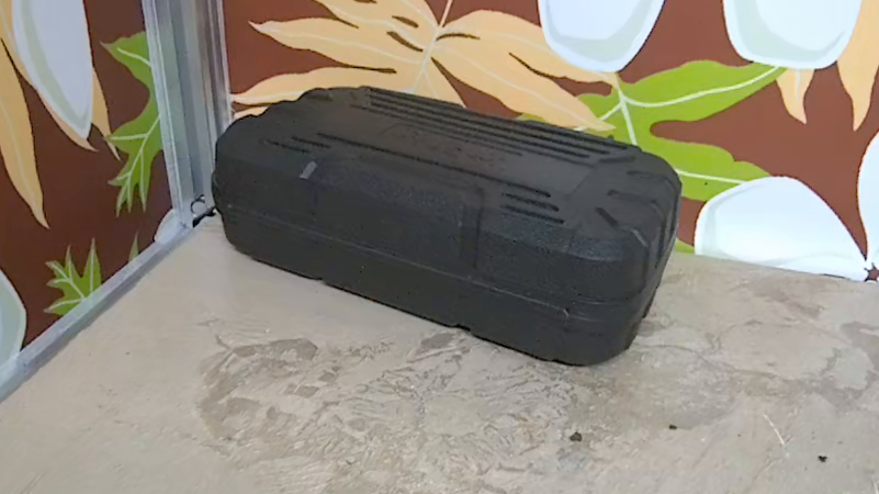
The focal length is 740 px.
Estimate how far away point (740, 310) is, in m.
0.417
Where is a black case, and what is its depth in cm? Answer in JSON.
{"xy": [502, 226], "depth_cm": 33.9}
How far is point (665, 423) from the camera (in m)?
0.333
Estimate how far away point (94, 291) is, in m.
0.475
